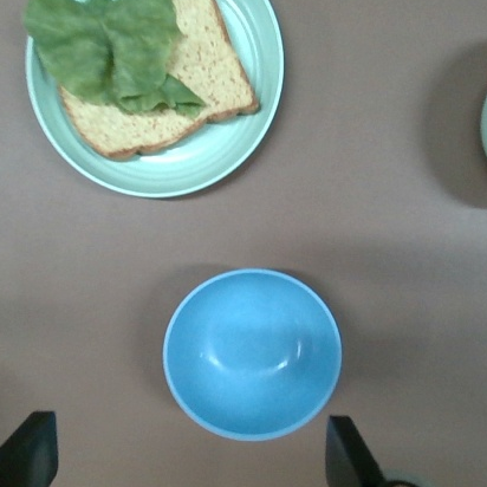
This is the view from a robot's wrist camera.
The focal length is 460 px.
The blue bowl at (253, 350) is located 23.5 cm from the end effector's fingertips.
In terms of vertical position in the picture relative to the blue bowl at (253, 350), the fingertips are further down.
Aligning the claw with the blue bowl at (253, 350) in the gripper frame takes 3.8 cm right and 3.1 cm down.
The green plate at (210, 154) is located 26.3 cm from the end effector's fingertips.
